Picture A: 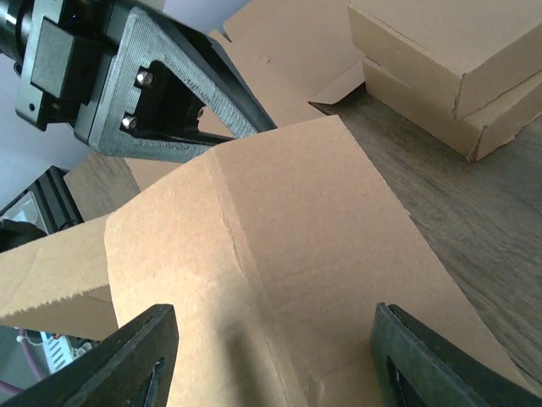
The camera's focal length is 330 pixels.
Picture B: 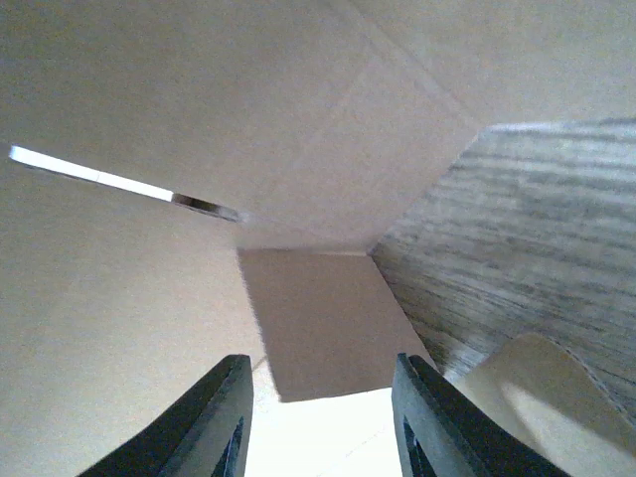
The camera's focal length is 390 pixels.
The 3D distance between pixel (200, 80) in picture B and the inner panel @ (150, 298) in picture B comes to eight centimetres.
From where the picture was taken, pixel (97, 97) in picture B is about eight centimetres away.
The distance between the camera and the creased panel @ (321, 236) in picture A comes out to twelve centimetres.
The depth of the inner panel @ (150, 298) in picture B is thirteen centimetres.
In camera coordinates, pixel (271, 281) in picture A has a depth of eleven centimetres.
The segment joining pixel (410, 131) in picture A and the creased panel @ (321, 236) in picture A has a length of thirty-seven centimetres.
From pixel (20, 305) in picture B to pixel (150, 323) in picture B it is four centimetres.
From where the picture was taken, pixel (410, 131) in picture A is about forty-three centimetres away.
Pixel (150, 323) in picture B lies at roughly fourteen centimetres from the camera.
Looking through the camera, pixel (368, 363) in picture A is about ten centimetres away.
